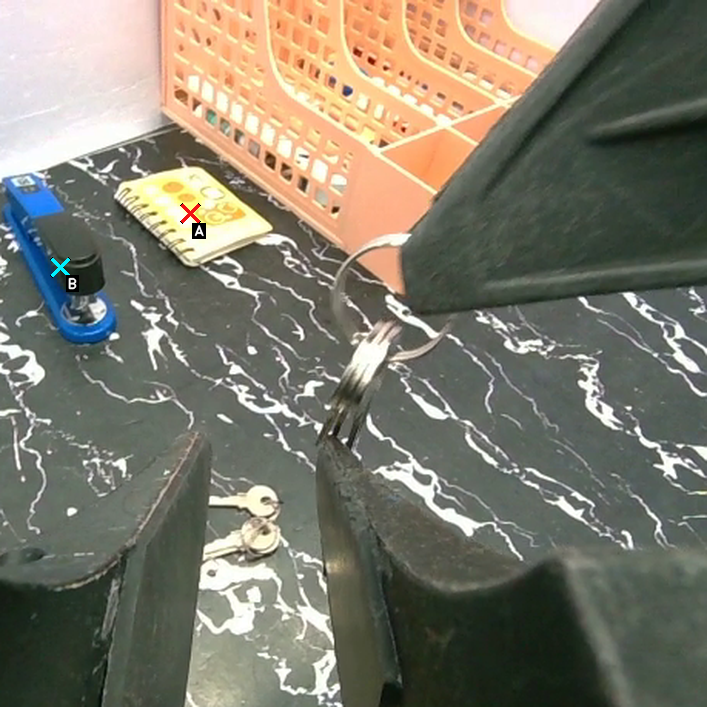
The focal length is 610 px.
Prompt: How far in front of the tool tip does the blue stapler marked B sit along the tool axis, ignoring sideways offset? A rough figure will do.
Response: 193 millimeters

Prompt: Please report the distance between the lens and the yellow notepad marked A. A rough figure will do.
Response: 472 millimeters

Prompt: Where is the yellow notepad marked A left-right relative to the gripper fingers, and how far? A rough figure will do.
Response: left by 61 millimeters

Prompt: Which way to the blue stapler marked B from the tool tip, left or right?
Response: left

